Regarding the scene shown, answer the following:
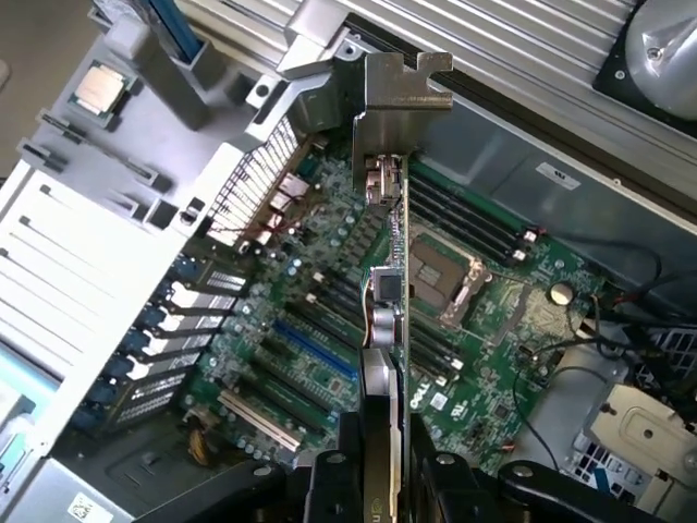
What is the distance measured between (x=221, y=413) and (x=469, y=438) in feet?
0.753

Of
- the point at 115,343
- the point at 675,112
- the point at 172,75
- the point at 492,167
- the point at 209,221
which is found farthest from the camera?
the point at 675,112

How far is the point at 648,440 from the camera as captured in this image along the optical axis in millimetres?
302

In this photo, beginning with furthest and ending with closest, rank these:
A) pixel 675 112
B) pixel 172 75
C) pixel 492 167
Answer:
1. pixel 675 112
2. pixel 172 75
3. pixel 492 167

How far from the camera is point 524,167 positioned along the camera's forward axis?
1.036ft

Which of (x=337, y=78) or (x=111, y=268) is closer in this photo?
(x=337, y=78)

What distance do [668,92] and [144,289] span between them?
497 mm

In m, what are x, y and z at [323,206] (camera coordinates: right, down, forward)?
(-0.023, -0.059, 0.421)

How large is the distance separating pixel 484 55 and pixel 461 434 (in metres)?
0.386

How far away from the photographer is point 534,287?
0.400m

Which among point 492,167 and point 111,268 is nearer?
point 492,167

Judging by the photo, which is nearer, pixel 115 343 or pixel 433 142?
pixel 115 343

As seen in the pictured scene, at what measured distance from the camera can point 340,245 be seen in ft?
1.361

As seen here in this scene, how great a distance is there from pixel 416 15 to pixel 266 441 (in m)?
0.465

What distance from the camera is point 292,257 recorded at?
41.6 centimetres

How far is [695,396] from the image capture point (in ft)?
1.006

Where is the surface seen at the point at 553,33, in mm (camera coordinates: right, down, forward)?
(221, -250, 454)

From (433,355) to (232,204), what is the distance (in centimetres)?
22.2

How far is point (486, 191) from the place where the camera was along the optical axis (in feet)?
1.304

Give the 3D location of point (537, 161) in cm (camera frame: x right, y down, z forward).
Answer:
(13.3, -7.3, 29.8)

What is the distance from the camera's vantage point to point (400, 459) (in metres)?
0.121

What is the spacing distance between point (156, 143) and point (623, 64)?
0.492 meters

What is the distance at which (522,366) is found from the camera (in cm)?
38.8
